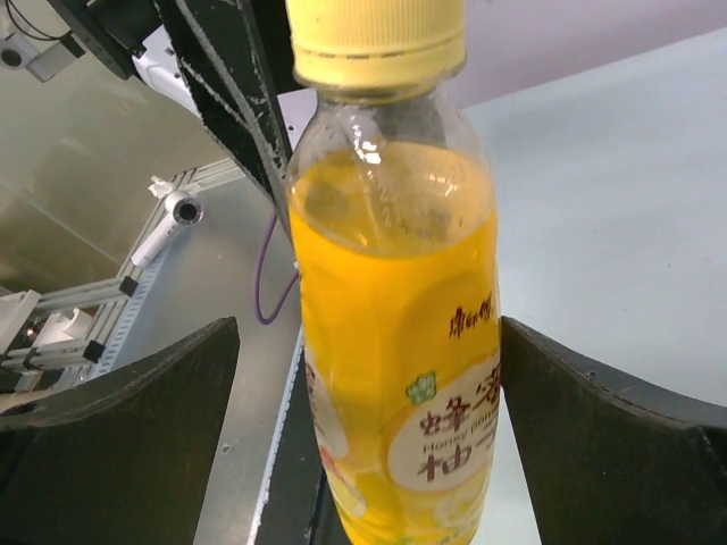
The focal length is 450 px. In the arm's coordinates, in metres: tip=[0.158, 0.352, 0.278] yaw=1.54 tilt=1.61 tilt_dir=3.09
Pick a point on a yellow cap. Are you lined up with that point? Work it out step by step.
Yellow cap: pixel (354, 44)
Going straight down, the gripper lands at: (510, 512)
Gap right in the picture ≈ 0.036 m (measured parallel to the ground, though from here the point appears left of the landing spot)
Gap up in the picture ≈ -0.008 m (measured parallel to the ground, though from here the point appears above the landing spot)
Picture right, in the arm's axes = (cos(yaw), sin(yaw)) = (cos(1.54), sin(1.54)) = (0.031, 1.000)
Picture up, in the arm's axes = (-sin(yaw), cos(yaw)) = (-1.000, 0.031)
Move = gap right * picture right + gap up * picture up = 0.036 * (0.031, 1.000) + (-0.008) * (-1.000, 0.031) = (0.009, 0.036) m
New position = tip + move = (0.158, 0.352) + (0.009, 0.036) = (0.167, 0.388) m
Distance to move = sqrt(0.009^2 + 0.036^2) = 0.037 m
Lined up (within 0.02 m)? 0.037 >= 0.02, so no
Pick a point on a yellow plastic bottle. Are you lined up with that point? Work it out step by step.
Yellow plastic bottle: pixel (392, 193)
Going straight down, the gripper lands at: (510, 512)
Gap right in the picture ≈ 0.034 m (measured parallel to the ground, though from here the point appears left of the landing spot)
Gap up in the picture ≈ -0.019 m (measured parallel to the ground, though from here the point appears above the landing spot)
Picture right, in the arm's axes = (cos(yaw), sin(yaw)) = (cos(1.54), sin(1.54)) = (0.031, 1.000)
Picture up, in the arm's axes = (-sin(yaw), cos(yaw)) = (-1.000, 0.031)
Move = gap right * picture right + gap up * picture up = 0.034 * (0.031, 1.000) + (-0.019) * (-1.000, 0.031) = (0.020, 0.033) m
New position = tip + move = (0.158, 0.352) + (0.020, 0.033) = (0.178, 0.385) m
Distance to move = sqrt(0.020^2 + 0.033^2) = 0.039 m
Lined up (within 0.02 m)? 0.039 >= 0.02, so no
